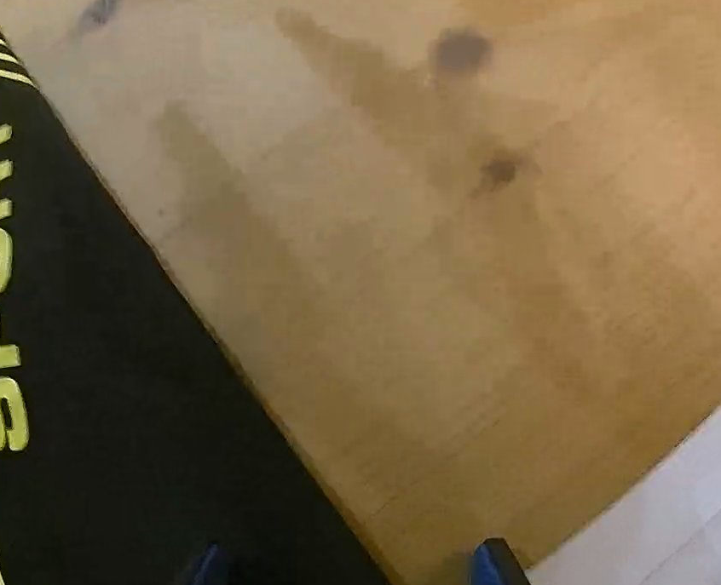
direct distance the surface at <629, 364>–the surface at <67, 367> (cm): 16
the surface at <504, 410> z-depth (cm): 13
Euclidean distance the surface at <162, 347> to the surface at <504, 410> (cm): 9
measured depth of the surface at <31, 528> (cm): 12
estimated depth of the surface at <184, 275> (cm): 14
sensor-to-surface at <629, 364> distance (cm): 13
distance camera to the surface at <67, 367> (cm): 14
